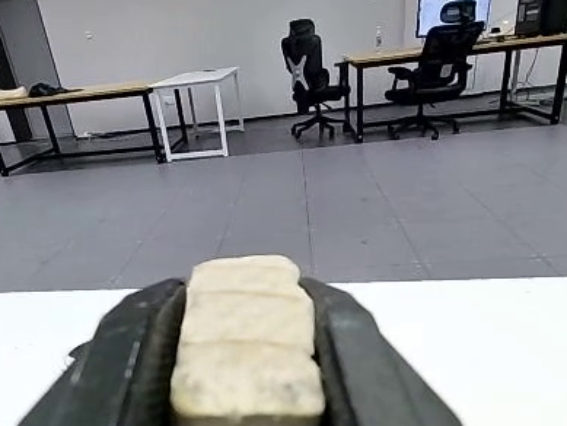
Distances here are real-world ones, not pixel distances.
need distance the spot at (143, 382) to the spot at (556, 352)
=> 359 millimeters
whether the spot at (411, 380) is farther from the viewer than the spot at (556, 352)
Reply YES or NO.
=> NO
How far is the spot at (143, 382) from me, looking through this camera?
=> 60 millimeters
How far from the camera would you say the spot at (171, 391) is?
=> 67 millimeters
If I'm looking through this camera, how far away is the spot at (289, 385)?
=> 63 millimeters
Say the depth of the spot at (156, 380).
=> 64 millimeters
How far into the scene is the spot at (327, 366), counting from the camera?
=> 65 millimeters
